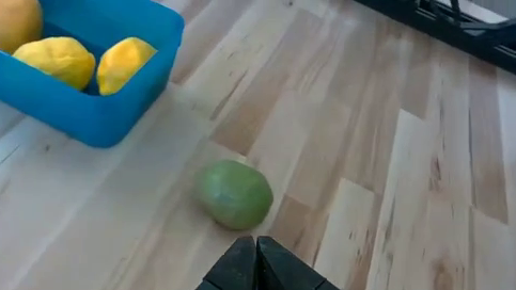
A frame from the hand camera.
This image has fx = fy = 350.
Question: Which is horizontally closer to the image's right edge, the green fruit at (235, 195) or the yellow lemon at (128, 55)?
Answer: the green fruit

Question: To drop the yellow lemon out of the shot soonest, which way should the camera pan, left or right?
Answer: right

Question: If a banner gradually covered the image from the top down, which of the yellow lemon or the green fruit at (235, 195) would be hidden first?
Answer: the yellow lemon

